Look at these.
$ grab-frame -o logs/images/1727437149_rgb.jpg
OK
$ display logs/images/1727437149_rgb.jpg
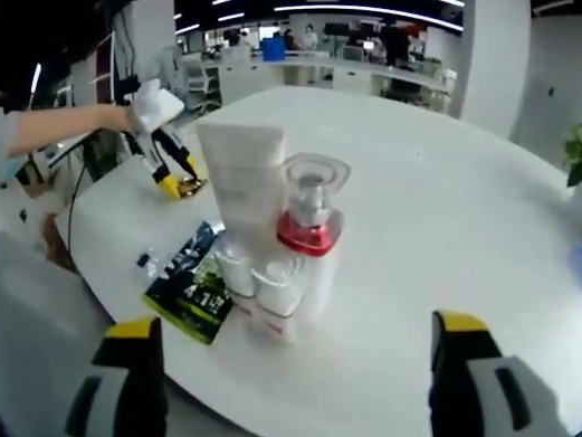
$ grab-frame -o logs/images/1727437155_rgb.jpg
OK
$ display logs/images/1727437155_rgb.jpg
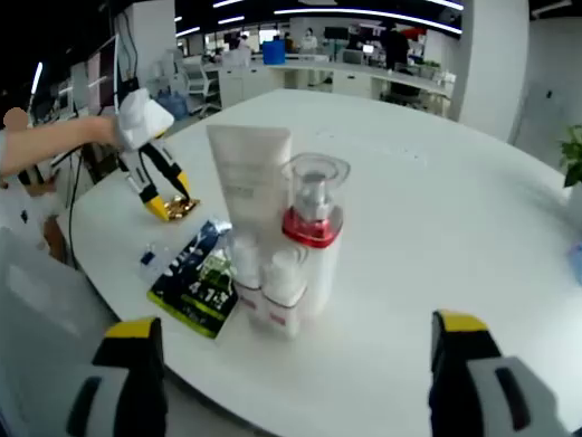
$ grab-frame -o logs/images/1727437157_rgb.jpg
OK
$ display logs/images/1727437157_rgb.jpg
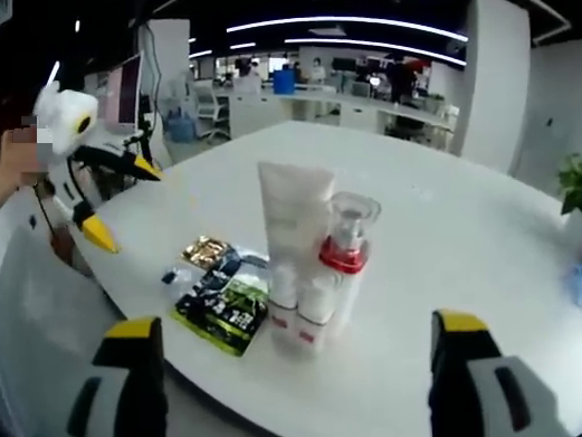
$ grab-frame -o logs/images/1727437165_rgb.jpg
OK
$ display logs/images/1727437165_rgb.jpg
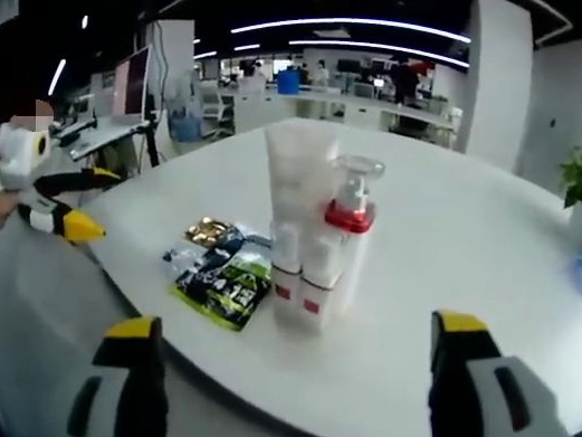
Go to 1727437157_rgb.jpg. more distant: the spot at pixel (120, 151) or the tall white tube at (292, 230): the spot at pixel (120, 151)
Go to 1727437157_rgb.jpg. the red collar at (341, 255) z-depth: 0.18 m
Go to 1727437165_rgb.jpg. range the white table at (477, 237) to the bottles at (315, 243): 0.39 m
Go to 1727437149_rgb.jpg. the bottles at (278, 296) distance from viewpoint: 0.14 m
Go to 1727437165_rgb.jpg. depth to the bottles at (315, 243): 0.17 m
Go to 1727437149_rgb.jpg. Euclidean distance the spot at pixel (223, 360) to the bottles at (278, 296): 0.12 m
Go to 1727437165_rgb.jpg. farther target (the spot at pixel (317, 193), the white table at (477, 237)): the white table at (477, 237)
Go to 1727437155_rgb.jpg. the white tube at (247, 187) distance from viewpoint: 0.16 m
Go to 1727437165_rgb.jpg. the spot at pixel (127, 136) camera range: 0.53 m
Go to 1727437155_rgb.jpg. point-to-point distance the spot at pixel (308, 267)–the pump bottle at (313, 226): 0.03 m
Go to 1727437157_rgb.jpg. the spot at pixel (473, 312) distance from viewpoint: 0.25 m
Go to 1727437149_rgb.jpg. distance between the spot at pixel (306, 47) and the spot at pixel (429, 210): 5.52 m
